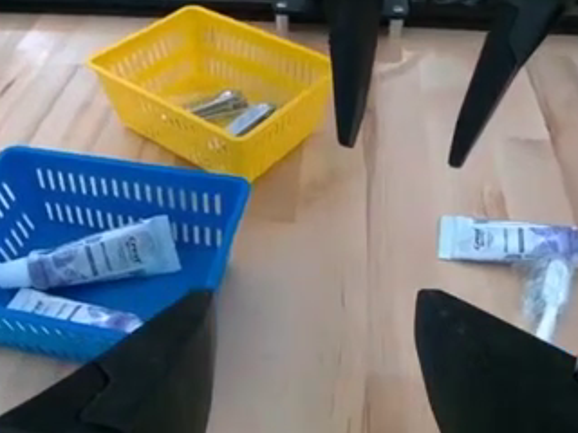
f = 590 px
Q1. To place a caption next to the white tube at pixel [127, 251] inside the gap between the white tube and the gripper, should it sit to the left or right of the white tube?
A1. right

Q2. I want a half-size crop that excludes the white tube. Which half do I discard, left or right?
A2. left

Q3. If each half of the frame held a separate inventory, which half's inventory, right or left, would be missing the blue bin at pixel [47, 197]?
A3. right

